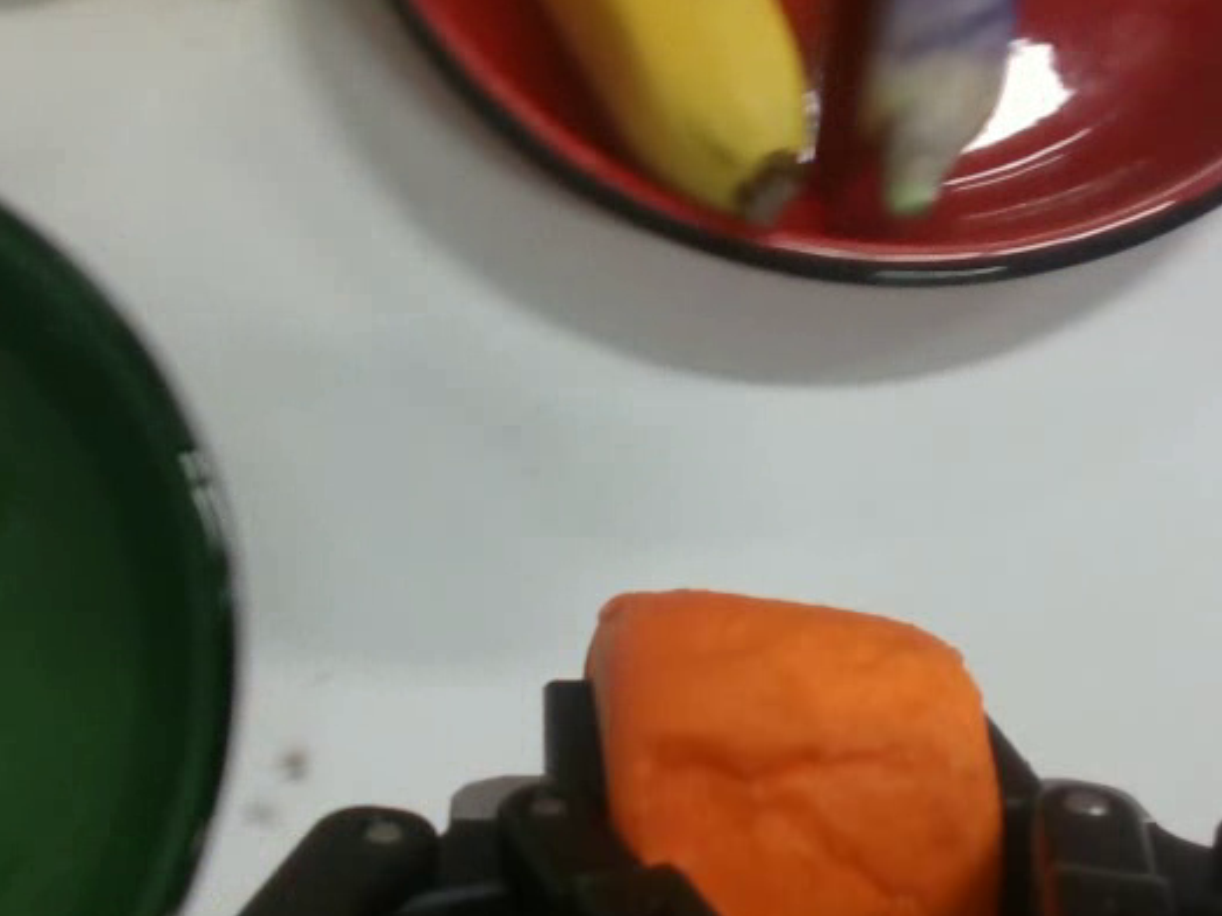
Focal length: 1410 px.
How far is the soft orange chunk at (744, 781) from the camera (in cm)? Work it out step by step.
Real span ≈ 3.9 cm
Edge pixels: (605, 778), (1000, 788)
Span in the image = √((1000 − 605)² + (788 − 778)²) = 395 px
Depth = focal length × real span / span in the image = 1410 × 3.9 / 395 = 13.9 cm
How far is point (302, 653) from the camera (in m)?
0.30
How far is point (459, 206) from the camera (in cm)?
31.7
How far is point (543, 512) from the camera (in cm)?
30.7
